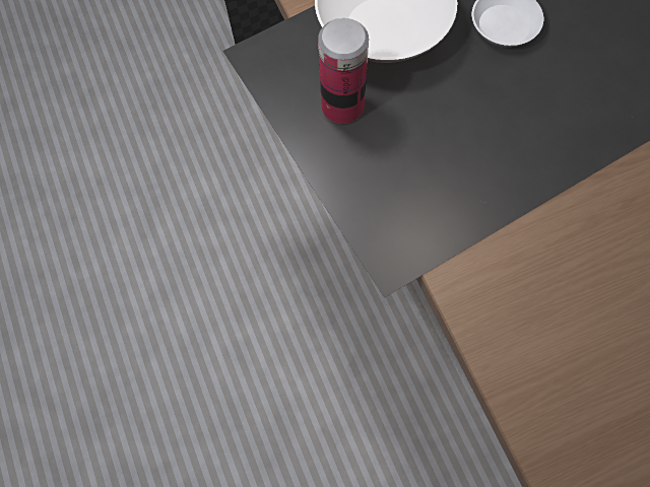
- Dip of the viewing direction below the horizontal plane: 70 degrees
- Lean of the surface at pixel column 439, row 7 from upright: 38 degrees
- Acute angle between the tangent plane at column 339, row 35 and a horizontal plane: 0 degrees
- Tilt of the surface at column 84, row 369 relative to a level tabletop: 0 degrees
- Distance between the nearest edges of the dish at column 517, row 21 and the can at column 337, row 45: 170 millimeters
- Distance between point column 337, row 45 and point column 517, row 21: 300 millimeters
